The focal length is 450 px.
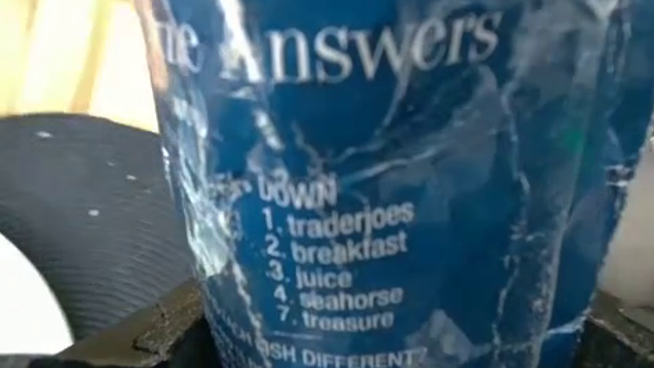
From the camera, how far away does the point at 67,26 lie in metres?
0.294

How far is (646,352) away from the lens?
0.058 metres

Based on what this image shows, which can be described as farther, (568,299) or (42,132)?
(42,132)

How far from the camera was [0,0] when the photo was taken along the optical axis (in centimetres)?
28.5

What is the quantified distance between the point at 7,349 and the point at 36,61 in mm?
178

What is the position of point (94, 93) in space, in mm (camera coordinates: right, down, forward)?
(-153, -60, 296)

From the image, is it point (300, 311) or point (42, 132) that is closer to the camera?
point (300, 311)

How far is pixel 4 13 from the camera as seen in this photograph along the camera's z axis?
28.5cm

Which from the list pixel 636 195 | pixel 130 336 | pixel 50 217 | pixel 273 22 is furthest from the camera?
pixel 636 195

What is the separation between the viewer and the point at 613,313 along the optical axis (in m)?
0.069

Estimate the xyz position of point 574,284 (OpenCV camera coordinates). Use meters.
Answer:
(0.034, 0.014, 0.060)

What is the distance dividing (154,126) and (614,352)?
297 mm

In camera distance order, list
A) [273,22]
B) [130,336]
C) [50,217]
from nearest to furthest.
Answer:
1. [273,22]
2. [130,336]
3. [50,217]

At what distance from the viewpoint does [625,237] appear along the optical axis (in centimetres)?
59.2

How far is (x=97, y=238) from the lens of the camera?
0.287 metres

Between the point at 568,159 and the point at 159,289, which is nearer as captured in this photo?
the point at 568,159

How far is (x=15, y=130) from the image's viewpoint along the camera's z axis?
279 millimetres

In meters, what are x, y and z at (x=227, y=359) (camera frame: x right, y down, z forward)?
(-0.015, 0.026, 0.067)

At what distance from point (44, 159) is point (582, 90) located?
31.1 centimetres

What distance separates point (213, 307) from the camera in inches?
2.52

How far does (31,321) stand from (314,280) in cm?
28.5

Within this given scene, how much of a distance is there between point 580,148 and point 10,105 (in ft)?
1.078

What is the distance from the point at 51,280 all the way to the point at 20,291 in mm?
18
